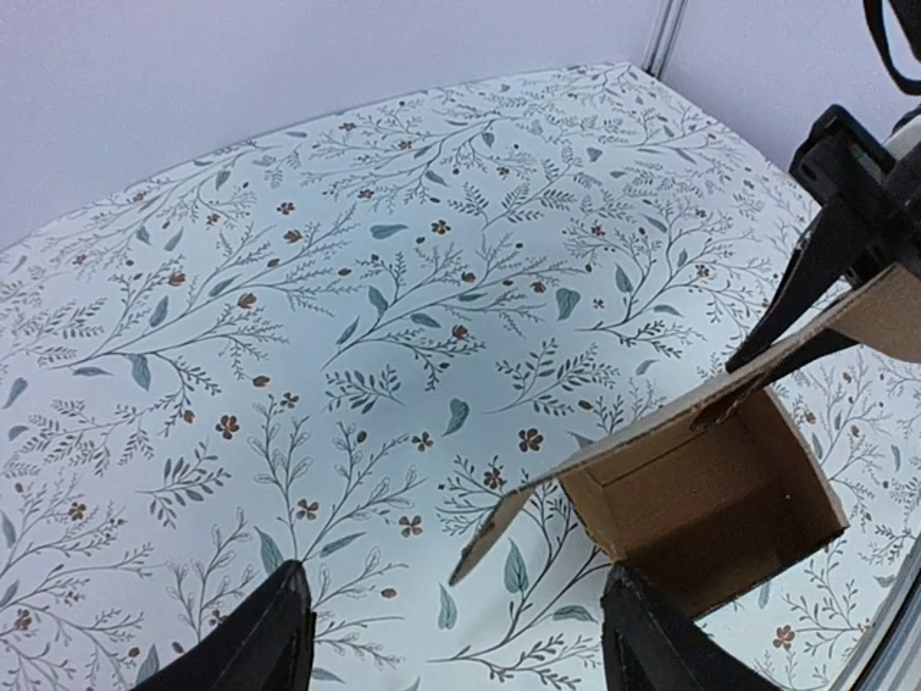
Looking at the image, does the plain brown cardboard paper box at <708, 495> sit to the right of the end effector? Yes
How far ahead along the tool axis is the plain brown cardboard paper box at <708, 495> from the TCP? 5.3 in
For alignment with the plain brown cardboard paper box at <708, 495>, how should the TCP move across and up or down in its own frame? Right: 6.0 in, down: 4.3 in
